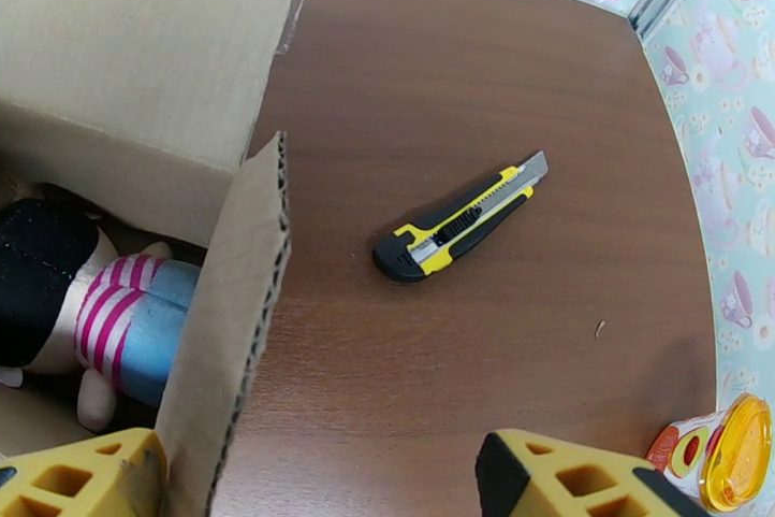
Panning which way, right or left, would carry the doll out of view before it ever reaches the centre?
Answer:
Right
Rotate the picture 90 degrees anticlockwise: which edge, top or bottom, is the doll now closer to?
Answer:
Bottom
